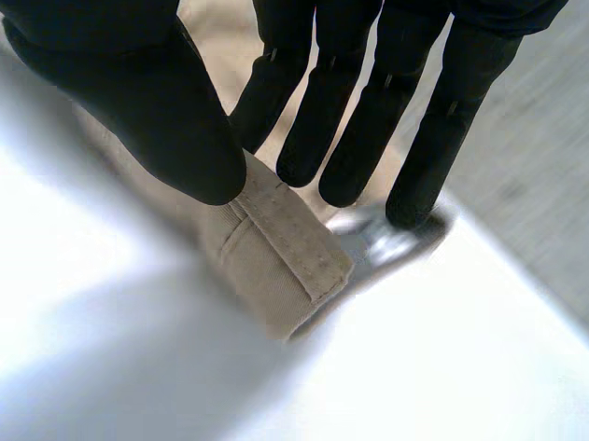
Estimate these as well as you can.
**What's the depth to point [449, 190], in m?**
0.598 meters

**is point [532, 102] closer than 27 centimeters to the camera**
no

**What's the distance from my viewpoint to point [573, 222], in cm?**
50.3 centimeters

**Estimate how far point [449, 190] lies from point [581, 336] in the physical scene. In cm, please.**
26.5 centimeters

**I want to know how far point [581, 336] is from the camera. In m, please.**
0.489 meters

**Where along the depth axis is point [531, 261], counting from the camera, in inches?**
21.2 inches

